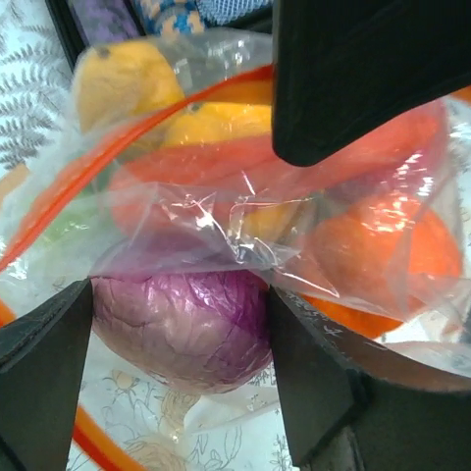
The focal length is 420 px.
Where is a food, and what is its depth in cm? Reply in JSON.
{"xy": [179, 321], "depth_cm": 12.9}
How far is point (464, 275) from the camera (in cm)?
23.9
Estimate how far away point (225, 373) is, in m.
0.14
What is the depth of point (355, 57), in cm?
8.4
